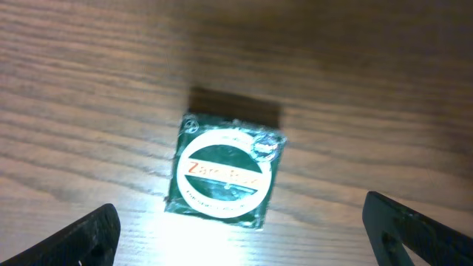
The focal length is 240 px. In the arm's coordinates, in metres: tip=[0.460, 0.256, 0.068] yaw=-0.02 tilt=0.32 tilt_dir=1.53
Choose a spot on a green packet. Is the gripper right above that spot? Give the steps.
Green packet: at (227, 158)
Going straight down, the gripper lands at: (233, 183)
Offset right in the image ≈ -0.003 m
Offset up in the image ≈ 0.015 m
Image right, in the arm's axes = (cos(yaw), sin(yaw)) = (cos(-0.02), sin(-0.02)) = (1.000, -0.020)
Image up, in the arm's axes = (-sin(yaw), cos(yaw)) = (0.020, 1.000)
Move = offset right × image right + offset up × image up = -0.003 × (1.000, -0.020) + 0.015 × (0.020, 1.000) = (-0.003, 0.015) m
Goal = tip + move = (0.460, 0.256) + (-0.003, 0.015) = (0.457, 0.271) m
Distance to move = √((-0.003)² + 0.015²) = 0.015 m
Lined up (within 0.02 m)? 0.015 < 0.02, so yes
